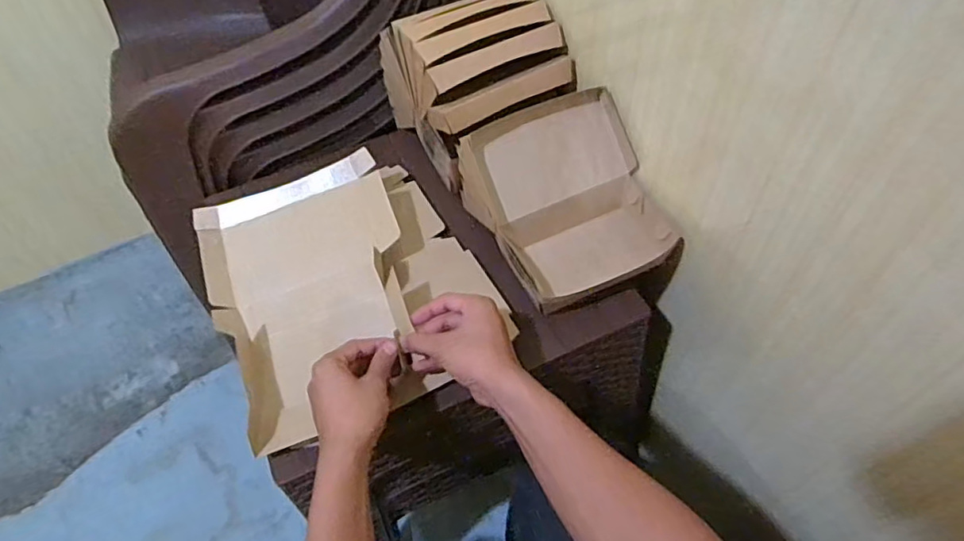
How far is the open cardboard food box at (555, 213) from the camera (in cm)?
68.5
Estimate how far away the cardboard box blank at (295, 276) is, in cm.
66.7
